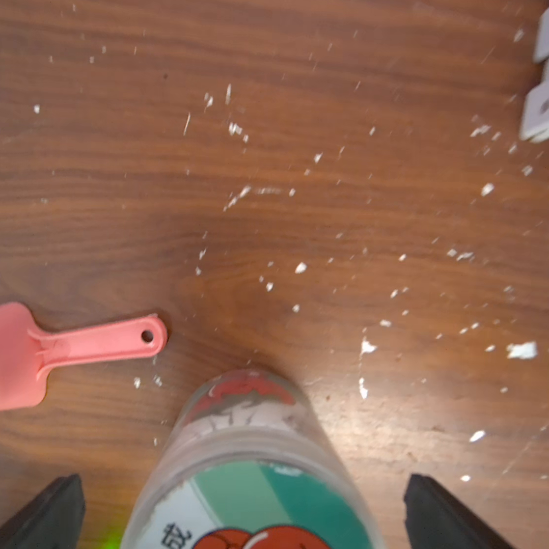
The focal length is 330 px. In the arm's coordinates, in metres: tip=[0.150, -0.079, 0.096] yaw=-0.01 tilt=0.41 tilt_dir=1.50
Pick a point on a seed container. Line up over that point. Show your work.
Seed container: at (251, 487)
Spot straight below the gripper: (234, 485)
Gap right in the picture ≈ 0.005 m
Gap up in the picture ≈ 0.003 m
Picture right, in the arm's axes = (cos(yaw), sin(yaw)) = (cos(-0.01), sin(-0.01)) = (1.000, -0.010)
Picture up, in the arm's axes = (-sin(yaw), cos(yaw)) = (0.010, 1.000)
Move = gap right × picture right + gap up × picture up = 0.005 × (1.000, -0.010) + 0.003 × (0.010, 1.000) = (0.005, 0.003) m
Target = tip + move = (0.150, -0.079) + (0.005, 0.003) = (0.155, -0.076) m
Distance to move = √(0.005² + 0.003²) = 0.006 m
Lined up before moving (within 0.02 m)? 0.006 < 0.02, so yes
